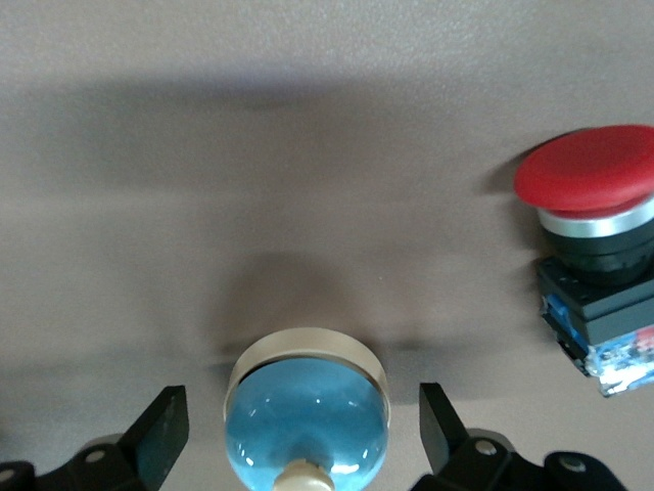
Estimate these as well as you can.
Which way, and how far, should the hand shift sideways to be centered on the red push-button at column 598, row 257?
82 mm right.
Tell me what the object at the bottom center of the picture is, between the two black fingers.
It is a shiny, rounded blue object with a cream-colored rim and a cream-colored knob.
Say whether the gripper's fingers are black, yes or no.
Yes, they are black.
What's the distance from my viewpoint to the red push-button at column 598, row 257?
Approx. 105 mm.
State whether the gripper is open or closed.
The gripper is open, with its two black fingers spread apart.
